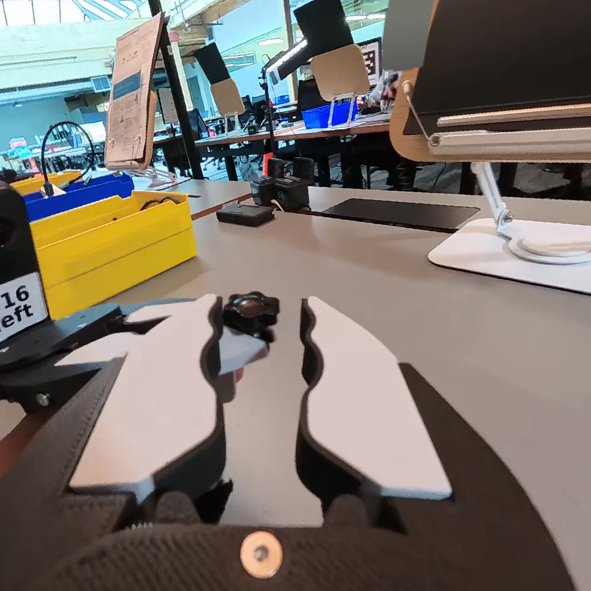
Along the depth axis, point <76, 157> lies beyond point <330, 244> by 4242 millimetres.
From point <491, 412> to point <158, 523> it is 250 millimetres.
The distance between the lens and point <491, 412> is 244 millimetres.
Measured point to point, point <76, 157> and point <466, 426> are 6061 millimetres apart.
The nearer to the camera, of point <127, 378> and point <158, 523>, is point <158, 523>.
